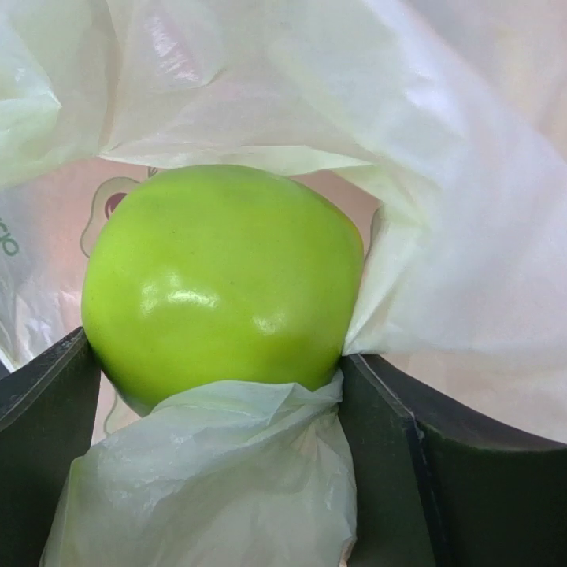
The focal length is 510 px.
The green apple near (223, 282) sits 0.040 metres from the gripper's fingertips.
